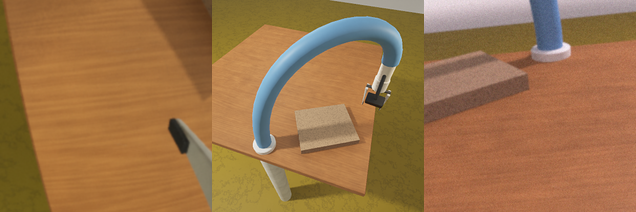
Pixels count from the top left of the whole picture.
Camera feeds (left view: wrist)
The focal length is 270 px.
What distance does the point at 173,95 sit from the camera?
0.19 metres

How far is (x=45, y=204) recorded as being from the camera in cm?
131.9

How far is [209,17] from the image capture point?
0.548ft

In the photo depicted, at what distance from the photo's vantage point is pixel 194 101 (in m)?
0.20

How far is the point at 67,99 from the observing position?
182 millimetres
